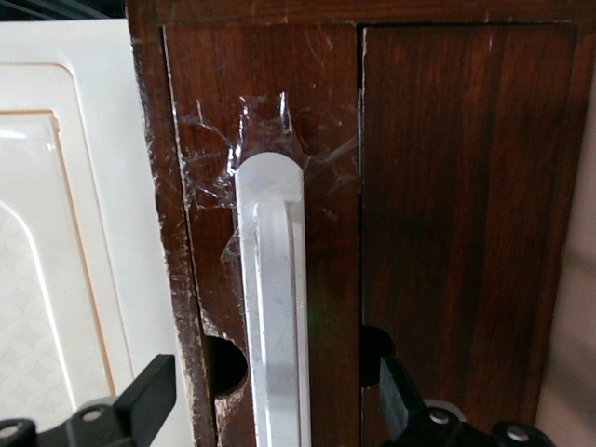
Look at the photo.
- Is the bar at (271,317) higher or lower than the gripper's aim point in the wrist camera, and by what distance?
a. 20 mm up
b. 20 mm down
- a. 20 mm up
